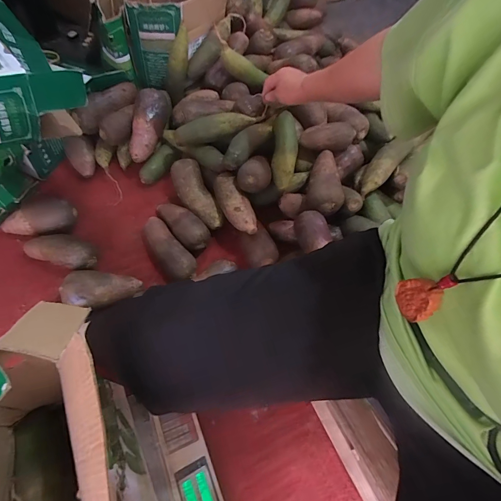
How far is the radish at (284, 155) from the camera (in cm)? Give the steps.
Opposite edges: (287, 110), (282, 191)
True size ~ 18.8 cm
Size in pixels = sqrt((287 - 282)**2 + (191 - 110)**2) = 81 px
Focal length ~ 320 px
Depth = focal length * true size / size in pixels = 320 * 18.8 / 81 = 74.3 cm
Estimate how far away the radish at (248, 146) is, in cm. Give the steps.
Opposite edges: (223, 165), (268, 122)
True size ~ 14.3 cm
Size in pixels = sqrt((268 - 223)**2 + (165 - 122)**2) = 62 px
Depth = focal length * true size / size in pixels = 320 * 14.3 / 62 = 73.8 cm
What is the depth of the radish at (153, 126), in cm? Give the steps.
Opposite edges: (153, 88), (142, 163)
True size ~ 19.1 cm
Size in pixels = sqrt((153 - 142)**2 + (163 - 88)**2) = 76 px
Depth = focal length * true size / size in pixels = 320 * 19.1 / 76 = 80.4 cm
